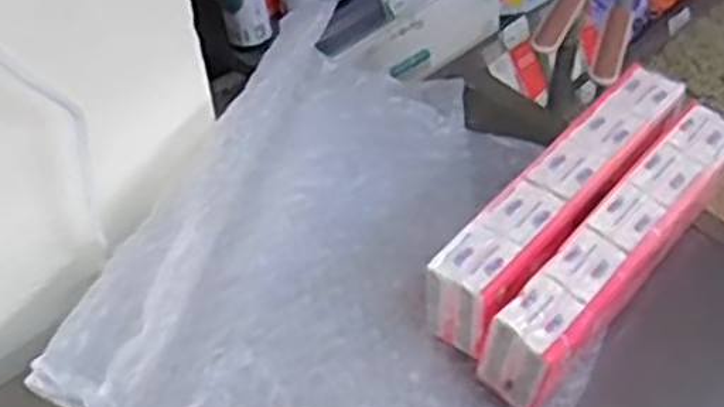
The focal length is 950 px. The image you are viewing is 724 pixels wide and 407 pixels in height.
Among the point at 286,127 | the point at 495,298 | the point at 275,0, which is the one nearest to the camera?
the point at 495,298

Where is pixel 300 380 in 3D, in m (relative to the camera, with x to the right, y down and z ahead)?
(-0.042, 0.120, 0.644)

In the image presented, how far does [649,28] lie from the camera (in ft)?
6.811

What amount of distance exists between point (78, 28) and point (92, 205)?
0.133m

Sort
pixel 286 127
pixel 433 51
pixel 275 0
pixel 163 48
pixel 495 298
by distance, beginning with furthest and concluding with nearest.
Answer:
pixel 433 51, pixel 275 0, pixel 286 127, pixel 163 48, pixel 495 298

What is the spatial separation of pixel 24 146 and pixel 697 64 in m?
1.884

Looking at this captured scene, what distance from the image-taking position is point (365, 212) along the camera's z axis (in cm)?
75.3

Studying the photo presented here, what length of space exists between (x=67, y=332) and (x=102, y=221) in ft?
0.299

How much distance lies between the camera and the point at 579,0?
3.372 feet

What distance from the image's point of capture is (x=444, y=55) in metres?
1.475

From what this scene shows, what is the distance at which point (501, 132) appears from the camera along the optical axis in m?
0.813

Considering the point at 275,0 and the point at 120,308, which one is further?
the point at 275,0

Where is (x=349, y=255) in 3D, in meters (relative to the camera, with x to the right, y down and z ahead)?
(-0.009, 0.039, 0.724)

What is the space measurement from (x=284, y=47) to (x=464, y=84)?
7.53 inches

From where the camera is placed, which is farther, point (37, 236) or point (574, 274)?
point (37, 236)

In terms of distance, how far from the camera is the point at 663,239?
25.78 inches

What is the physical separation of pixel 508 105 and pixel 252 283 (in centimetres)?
29.7

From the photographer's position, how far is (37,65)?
0.617m

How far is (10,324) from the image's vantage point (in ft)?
2.403

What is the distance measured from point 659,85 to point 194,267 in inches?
15.17

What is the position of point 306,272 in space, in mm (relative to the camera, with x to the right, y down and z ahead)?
(-42, 51, 711)

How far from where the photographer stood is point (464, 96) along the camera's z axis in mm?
845

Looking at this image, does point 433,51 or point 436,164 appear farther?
point 433,51
